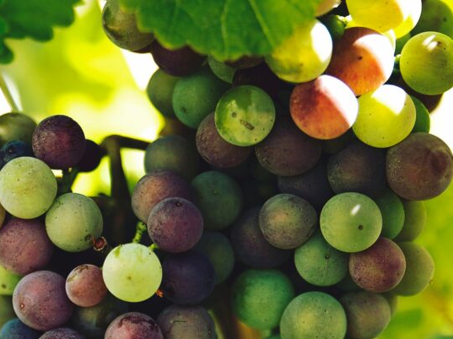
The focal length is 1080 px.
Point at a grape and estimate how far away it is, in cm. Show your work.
Location: (363, 60)
Edge pixels: (358, 95), (364, 28)
Apparent size = sqrt((364 - 358)^2 + (95 - 28)^2) = 67 px
True size: about 1.4 cm
Distance = focal length * true size / apparent size = 1080 * 1.4 / 67 = 22.6 cm
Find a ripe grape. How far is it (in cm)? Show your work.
Location: (323, 107)
Edge pixels: (291, 101), (356, 114)
Apparent size = sqrt((356 - 291)^2 + (114 - 101)^2) = 66 px
True size: about 1.4 cm
Distance = focal length * true size / apparent size = 1080 * 1.4 / 66 = 22.9 cm
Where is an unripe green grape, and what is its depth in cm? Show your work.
Location: (385, 116)
Edge pixels: (361, 141), (407, 94)
Apparent size = sqrt((407 - 361)^2 + (141 - 94)^2) = 66 px
True size: about 1.4 cm
Distance = focal length * true size / apparent size = 1080 * 1.4 / 66 = 22.9 cm
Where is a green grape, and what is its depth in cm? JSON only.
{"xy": [313, 325], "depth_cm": 23.6}
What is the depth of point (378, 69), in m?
0.223
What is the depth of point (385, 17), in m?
0.224
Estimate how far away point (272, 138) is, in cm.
22.9
